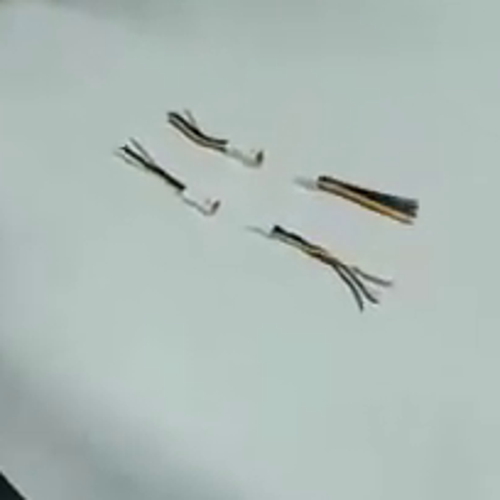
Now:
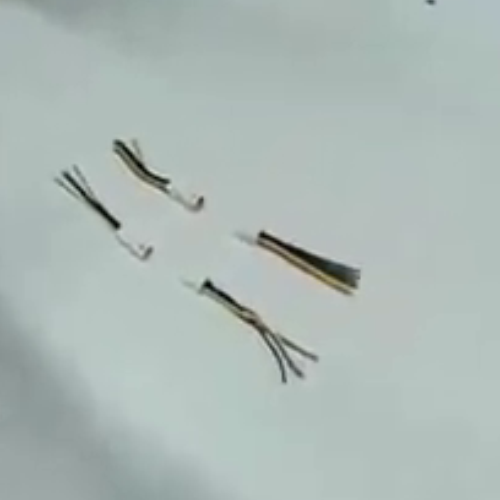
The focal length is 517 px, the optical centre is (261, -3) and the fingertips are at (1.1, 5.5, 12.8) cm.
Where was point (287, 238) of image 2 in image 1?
[346, 179]
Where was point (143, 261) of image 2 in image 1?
[210, 215]
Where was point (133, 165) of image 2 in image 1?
[189, 132]
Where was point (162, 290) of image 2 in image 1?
[231, 239]
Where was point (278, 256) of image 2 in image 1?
[339, 196]
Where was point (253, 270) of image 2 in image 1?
[318, 211]
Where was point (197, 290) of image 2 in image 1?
[266, 235]
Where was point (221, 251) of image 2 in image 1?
[285, 198]
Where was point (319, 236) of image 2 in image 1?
[375, 174]
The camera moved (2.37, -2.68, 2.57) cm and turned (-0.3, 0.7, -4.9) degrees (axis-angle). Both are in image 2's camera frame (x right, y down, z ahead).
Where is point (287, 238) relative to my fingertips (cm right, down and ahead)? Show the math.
In image 1: (346, 179)
Lens distortion: too large to triangulate
Depth ≈ 29.0 cm
Right of the camera ≈ 1.6 cm
Down from the camera ≈ 14.7 cm
From the fingertips = (right, down, depth) − fingertips = (1.6, 14.7, 29.0) − (1.1, 5.5, 12.8) = (0.5, 9.2, 16.2) cm
Between the fingers? no
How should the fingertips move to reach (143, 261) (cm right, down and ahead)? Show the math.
In image 1: (210, 215)
Lens distortion: too large to triangulate
Depth ≈ 27.6 cm
Right of the camera ≈ -7.1 cm
Down from the camera ≈ 15.9 cm
From the fingertips = (right, down, depth) − fingertips = (-7.1, 15.9, 27.6) − (1.1, 5.5, 12.8) = (-8.2, 10.4, 14.8) cm
Between the fingers? no
